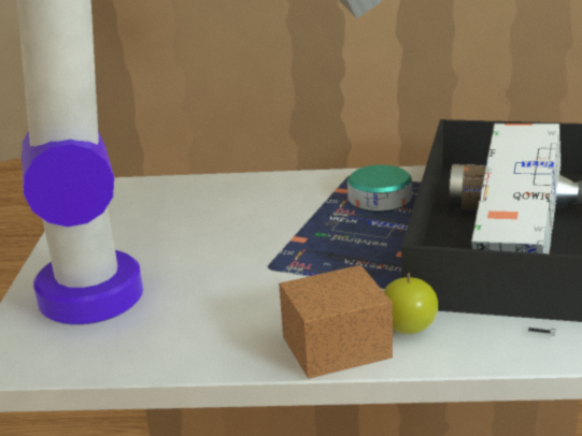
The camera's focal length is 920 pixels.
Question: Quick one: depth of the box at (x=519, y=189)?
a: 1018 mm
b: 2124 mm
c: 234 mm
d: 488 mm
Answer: a

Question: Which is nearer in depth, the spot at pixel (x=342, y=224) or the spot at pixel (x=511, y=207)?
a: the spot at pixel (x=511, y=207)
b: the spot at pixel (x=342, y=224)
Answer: a

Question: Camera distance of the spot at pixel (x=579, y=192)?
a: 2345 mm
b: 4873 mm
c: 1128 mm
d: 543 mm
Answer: c

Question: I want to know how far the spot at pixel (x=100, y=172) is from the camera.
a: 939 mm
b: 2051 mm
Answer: a

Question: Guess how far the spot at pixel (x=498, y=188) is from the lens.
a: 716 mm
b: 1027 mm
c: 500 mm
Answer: b

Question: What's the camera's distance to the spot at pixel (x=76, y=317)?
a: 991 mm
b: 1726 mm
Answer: a

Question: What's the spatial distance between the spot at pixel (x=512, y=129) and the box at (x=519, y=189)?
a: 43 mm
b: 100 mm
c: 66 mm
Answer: b

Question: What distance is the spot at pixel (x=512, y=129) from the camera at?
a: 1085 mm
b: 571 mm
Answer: a

